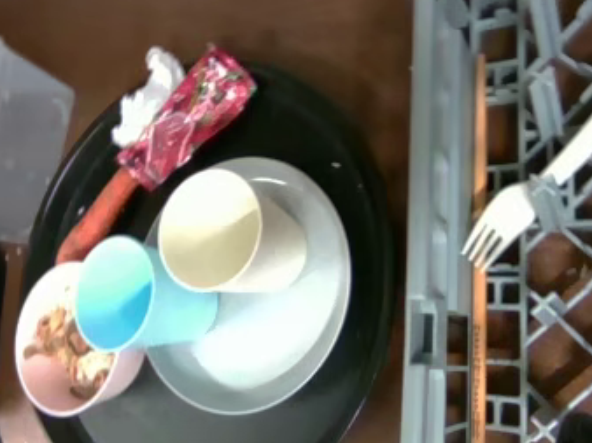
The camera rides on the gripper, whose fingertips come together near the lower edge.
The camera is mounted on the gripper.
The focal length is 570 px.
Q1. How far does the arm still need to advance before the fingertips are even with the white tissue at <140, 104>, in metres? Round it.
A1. about 0.42 metres

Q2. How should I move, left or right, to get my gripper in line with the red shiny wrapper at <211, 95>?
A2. left

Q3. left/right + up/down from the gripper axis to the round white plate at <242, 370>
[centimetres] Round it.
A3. left: 2 centimetres, down: 19 centimetres

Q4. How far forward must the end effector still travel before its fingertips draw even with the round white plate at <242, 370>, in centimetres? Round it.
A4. about 27 centimetres

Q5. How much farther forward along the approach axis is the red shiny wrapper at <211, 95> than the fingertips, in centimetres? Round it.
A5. about 39 centimetres

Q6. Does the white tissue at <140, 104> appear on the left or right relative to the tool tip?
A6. left

